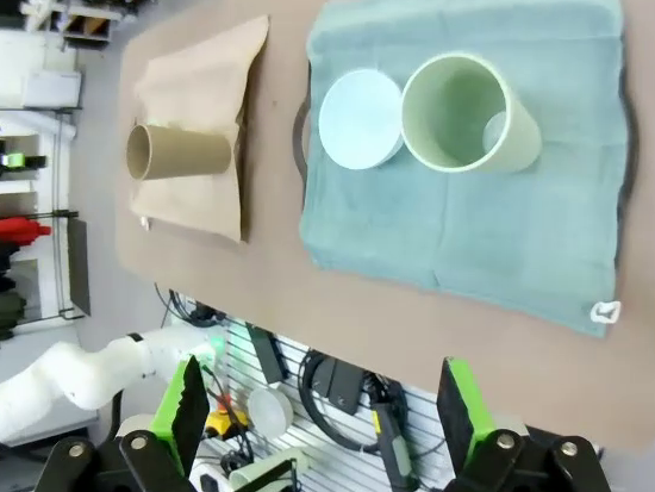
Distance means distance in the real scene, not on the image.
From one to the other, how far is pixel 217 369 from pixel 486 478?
1003 mm

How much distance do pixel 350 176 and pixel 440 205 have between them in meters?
0.12

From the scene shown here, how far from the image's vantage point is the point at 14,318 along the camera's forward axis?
122.10 inches

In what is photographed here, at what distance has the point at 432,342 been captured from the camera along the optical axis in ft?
1.63

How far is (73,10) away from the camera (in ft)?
7.52

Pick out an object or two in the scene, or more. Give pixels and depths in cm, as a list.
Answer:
- teal mat [465,228]: 44.8 cm

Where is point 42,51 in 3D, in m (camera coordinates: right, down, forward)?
(-2.536, -1.771, 3.009)

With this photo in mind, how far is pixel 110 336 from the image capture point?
10.822 feet

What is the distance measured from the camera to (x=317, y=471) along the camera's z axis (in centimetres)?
85.0

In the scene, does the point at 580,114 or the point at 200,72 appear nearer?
the point at 580,114

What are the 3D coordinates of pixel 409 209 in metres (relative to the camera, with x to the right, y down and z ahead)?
(0.094, -0.043, 0.490)

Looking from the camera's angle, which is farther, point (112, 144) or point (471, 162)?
point (112, 144)

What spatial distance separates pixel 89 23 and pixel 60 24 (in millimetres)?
277

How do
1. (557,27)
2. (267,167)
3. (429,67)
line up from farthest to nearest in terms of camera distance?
(267,167) > (557,27) > (429,67)

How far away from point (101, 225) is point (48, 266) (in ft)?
3.21

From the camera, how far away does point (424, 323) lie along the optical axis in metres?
0.50

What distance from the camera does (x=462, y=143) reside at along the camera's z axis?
1.316ft

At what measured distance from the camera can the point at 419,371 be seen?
0.51 metres
